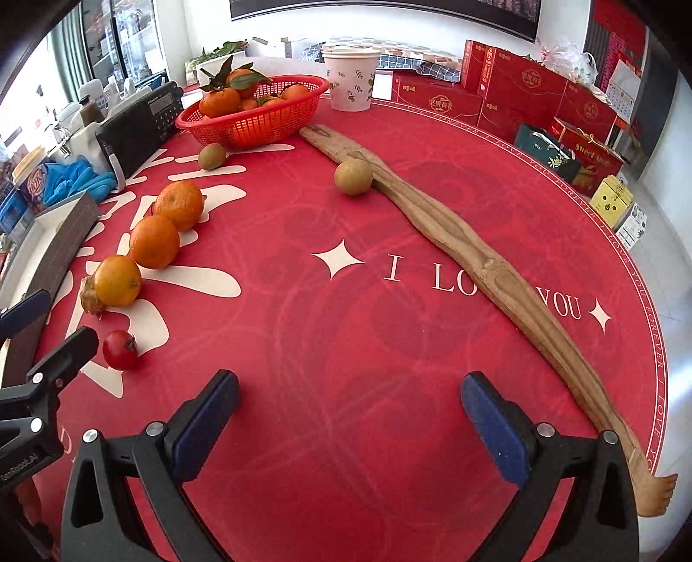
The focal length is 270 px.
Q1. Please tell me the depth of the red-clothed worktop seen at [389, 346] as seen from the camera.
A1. 124 millimeters

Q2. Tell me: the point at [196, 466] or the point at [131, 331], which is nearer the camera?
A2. the point at [196, 466]

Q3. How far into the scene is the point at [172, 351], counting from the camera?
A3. 120 millimeters

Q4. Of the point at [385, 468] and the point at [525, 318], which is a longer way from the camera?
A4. the point at [525, 318]

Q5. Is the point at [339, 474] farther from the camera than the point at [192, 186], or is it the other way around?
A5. the point at [192, 186]

